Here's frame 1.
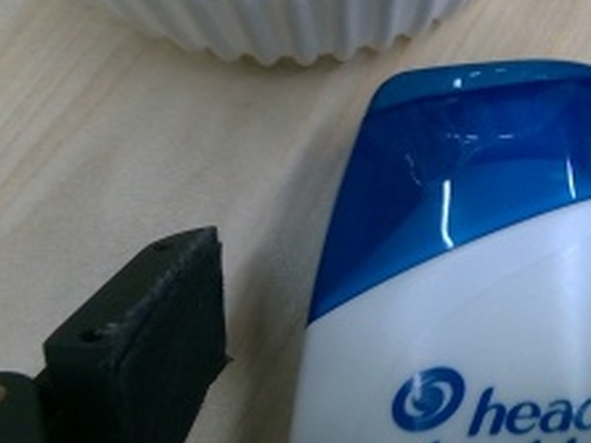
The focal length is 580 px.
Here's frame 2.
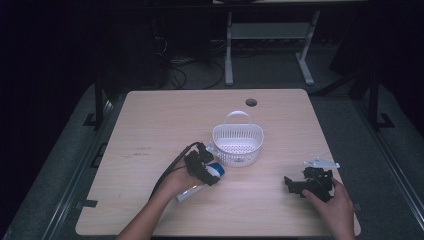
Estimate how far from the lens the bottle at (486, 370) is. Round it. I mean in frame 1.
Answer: 7 cm
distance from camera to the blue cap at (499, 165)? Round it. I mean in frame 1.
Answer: 8 cm
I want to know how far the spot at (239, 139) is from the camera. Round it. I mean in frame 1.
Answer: 12 cm
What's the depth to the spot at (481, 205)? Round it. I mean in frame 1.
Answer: 8 cm
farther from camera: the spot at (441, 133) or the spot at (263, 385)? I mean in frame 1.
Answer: The spot at (263, 385)
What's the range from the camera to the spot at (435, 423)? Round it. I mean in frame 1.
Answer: 7 cm
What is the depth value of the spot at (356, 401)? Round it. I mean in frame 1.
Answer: 8 cm
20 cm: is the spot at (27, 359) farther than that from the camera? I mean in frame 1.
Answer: No
